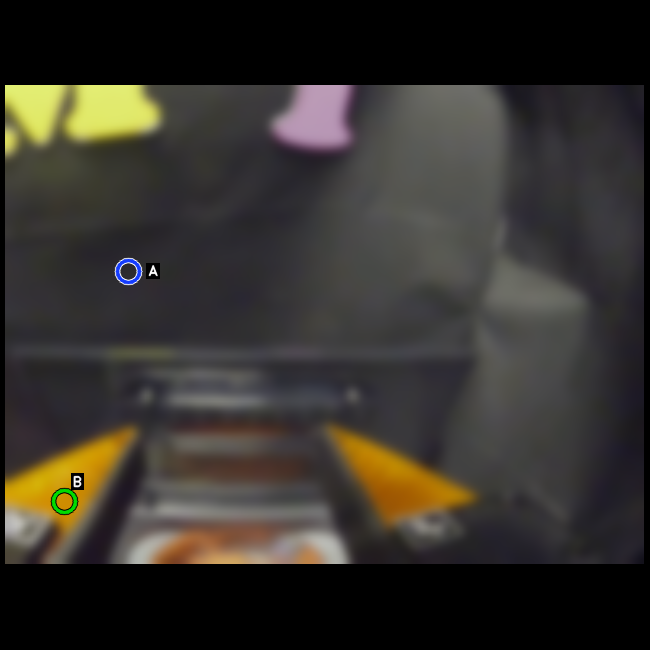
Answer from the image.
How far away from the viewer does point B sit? Approx. 74 millimetres
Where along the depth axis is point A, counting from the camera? Approx. 582 millimetres
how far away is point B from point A Approx. 608 millimetres
